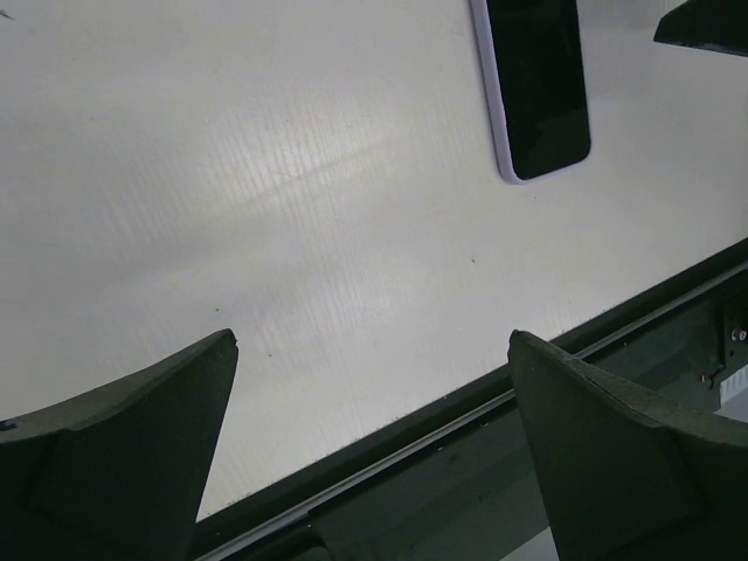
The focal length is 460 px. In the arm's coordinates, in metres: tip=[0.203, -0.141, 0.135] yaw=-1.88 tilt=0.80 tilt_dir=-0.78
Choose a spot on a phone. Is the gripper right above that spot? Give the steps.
Phone: at (528, 37)
Spot straight below the gripper: (282, 279)
Offset right in the image ≈ 0.154 m
Offset up in the image ≈ 0.143 m
Image right, in the arm's axes = (cos(yaw), sin(yaw)) = (cos(-1.88), sin(-1.88)) = (-0.304, -0.953)
Image up, in the arm's axes = (-sin(yaw), cos(yaw)) = (0.953, -0.304)
Move = offset right × image right + offset up × image up = 0.154 × (-0.304, -0.953) + 0.143 × (0.953, -0.304) = (0.089, -0.190) m
Target = tip + move = (0.203, -0.141) + (0.089, -0.190) = (0.292, -0.331) m
Length of the move = √(0.089² + (-0.190)²) = 0.210 m
Lined up (within 0.02 m)? 0.210 ≥ 0.02, so no
